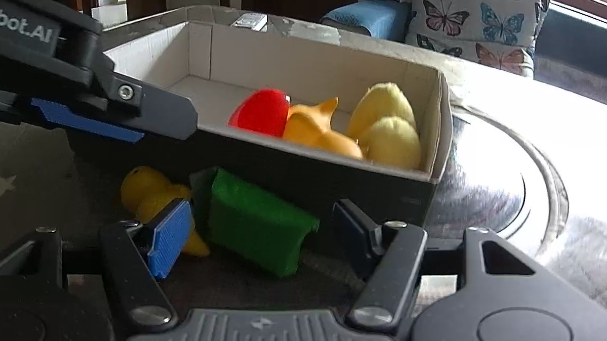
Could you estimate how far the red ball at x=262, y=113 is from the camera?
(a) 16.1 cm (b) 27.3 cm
(b)
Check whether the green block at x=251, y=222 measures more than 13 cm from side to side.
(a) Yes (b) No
(b)
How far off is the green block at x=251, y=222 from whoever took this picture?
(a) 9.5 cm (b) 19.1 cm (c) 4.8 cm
(b)
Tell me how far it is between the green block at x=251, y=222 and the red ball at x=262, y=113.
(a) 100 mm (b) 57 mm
(a)
